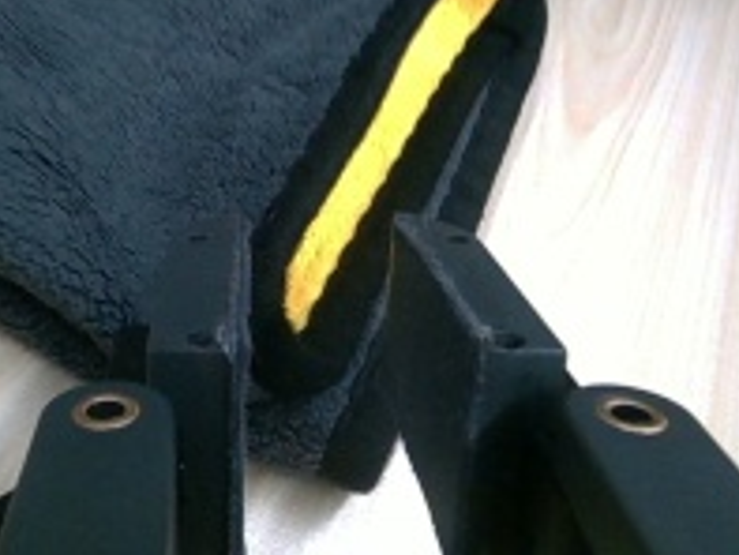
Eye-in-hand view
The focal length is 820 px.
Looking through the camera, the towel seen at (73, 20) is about 7.0 inches away.
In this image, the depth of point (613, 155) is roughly 9.3 inches.
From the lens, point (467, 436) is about 3.1 inches away.
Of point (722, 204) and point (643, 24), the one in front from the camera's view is point (722, 204).
